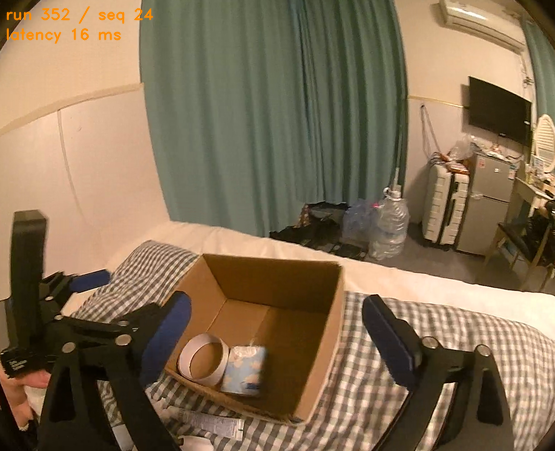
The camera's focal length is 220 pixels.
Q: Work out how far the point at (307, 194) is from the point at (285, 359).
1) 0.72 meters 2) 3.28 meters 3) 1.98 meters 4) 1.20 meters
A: 3
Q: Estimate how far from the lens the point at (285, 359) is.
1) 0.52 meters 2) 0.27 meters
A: 2
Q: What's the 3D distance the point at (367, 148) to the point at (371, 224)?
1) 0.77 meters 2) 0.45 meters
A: 1
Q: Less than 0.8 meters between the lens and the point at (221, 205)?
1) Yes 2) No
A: 2
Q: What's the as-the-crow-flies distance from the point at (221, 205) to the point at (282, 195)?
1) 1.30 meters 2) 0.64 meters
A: 2
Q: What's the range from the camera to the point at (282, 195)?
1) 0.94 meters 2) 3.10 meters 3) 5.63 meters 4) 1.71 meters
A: 4
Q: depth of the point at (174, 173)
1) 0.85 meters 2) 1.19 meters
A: 1
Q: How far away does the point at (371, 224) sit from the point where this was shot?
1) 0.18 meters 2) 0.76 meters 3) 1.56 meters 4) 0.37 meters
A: 3
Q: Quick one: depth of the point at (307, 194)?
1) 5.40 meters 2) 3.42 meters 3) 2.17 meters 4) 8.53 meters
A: 3
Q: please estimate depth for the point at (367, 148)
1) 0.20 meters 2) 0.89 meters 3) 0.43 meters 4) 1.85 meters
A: 4
